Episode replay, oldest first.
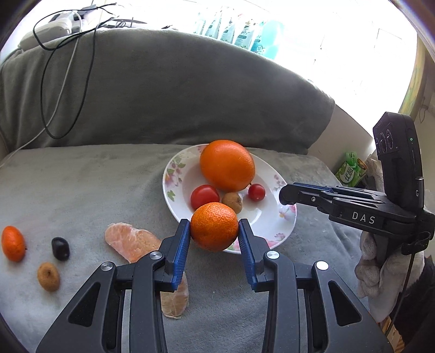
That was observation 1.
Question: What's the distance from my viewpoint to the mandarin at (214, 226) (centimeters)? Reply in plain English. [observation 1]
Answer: The camera is 10.8 cm from the mandarin at (214, 226).

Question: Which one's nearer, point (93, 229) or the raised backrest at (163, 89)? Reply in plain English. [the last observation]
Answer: It looks like point (93, 229) is nearer.

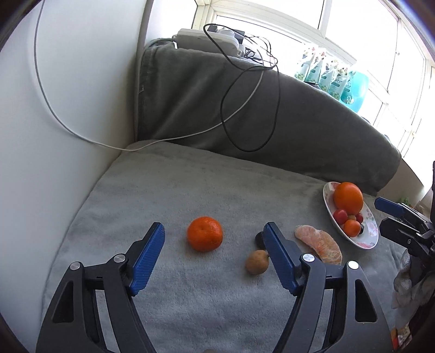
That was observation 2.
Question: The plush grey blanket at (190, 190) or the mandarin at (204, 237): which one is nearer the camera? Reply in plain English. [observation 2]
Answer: The mandarin is closer.

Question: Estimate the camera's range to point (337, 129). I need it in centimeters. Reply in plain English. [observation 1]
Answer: 45.7 cm from the camera.

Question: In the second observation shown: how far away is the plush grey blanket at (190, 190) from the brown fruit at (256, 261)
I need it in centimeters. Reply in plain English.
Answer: About 13.9 cm apart.

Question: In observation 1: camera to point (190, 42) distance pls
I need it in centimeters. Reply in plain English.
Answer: 18.5 cm.

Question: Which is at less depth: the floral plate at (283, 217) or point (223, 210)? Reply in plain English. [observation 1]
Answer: It looks like point (223, 210) is nearer.

